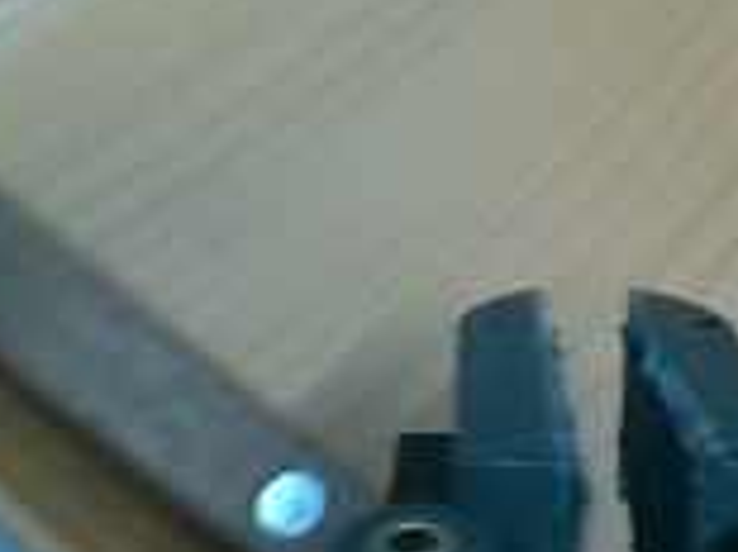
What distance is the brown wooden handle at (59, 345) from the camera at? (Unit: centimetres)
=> approx. 11.4cm
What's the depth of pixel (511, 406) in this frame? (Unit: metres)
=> approx. 0.081m
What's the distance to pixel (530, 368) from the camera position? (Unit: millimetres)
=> approx. 86mm
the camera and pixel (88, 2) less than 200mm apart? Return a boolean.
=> true
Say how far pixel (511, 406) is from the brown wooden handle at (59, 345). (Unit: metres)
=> approx. 0.055m
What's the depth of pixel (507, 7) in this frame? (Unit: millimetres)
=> approx. 152mm
